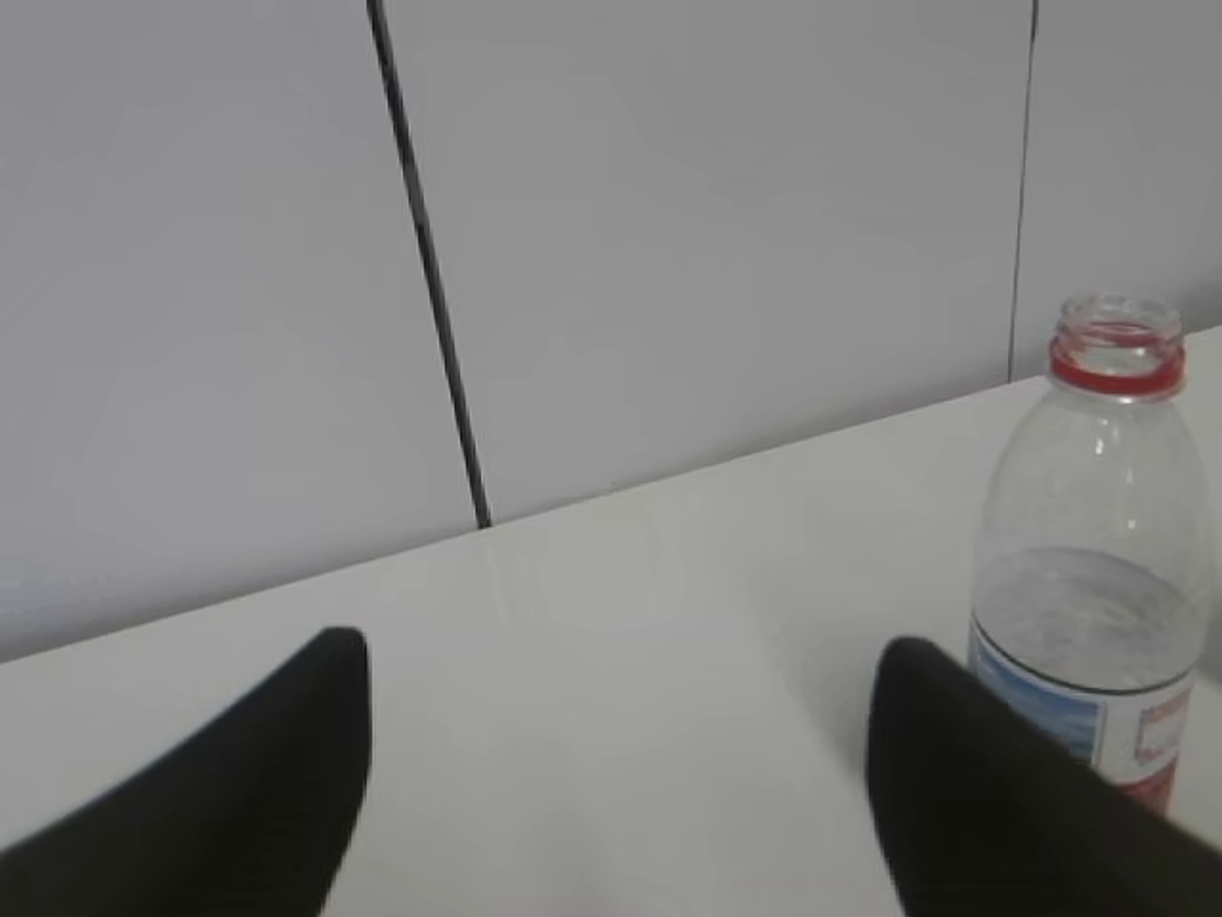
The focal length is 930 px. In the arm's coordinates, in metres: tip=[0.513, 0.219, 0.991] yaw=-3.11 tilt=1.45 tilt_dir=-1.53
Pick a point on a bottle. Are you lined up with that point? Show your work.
Bottle: pixel (1096, 554)
Spot straight below the gripper: below the picture
Gap right in the picture ≈ 0.128 m
Gap up in the picture ≈ 0.128 m
Picture right, in the arm's axes = (cos(yaw), sin(yaw)) = (cos(-3.11), sin(-3.11)) = (-1.000, -0.032)
Picture up, in the arm's axes = (-sin(yaw), cos(yaw)) = (0.032, -1.000)
Move = gap right * picture right + gap up * picture up = 0.128 * (-1.000, -0.032) + 0.128 * (0.032, -1.000) = (-0.124, -0.132) m
Goal = tip + move = (0.513, 0.219) + (-0.124, -0.132) = (0.389, 0.087) m
Distance to move = sqrt((-0.124)^2 + (-0.132)^2) = 0.181 m
Lined up (within 0.02 m)? 0.181 >= 0.02, so no
